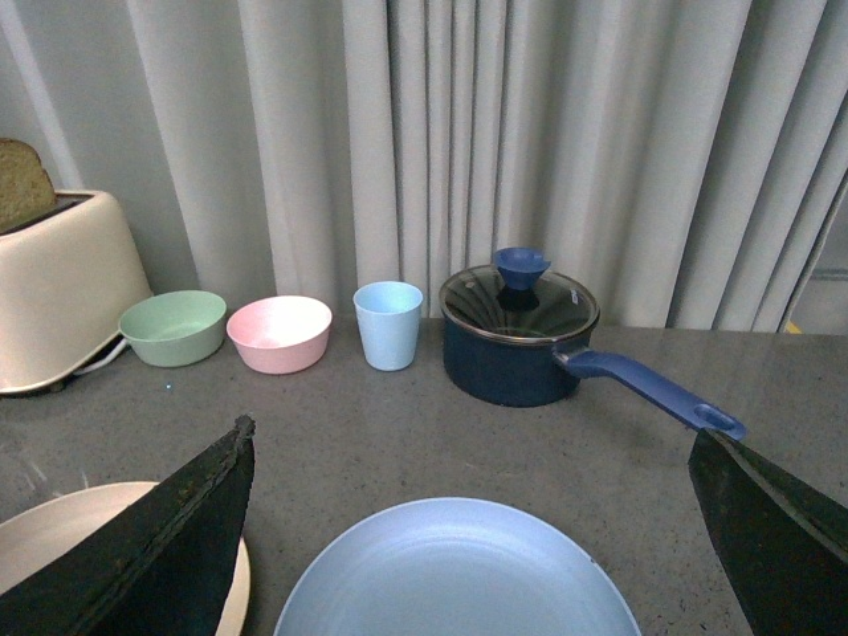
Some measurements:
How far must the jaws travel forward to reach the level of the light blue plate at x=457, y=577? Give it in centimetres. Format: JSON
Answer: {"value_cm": 15.4}
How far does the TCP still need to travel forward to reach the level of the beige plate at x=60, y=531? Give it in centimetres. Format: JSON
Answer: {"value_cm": 17.7}
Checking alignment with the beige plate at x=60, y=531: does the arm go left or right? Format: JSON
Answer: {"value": "left"}
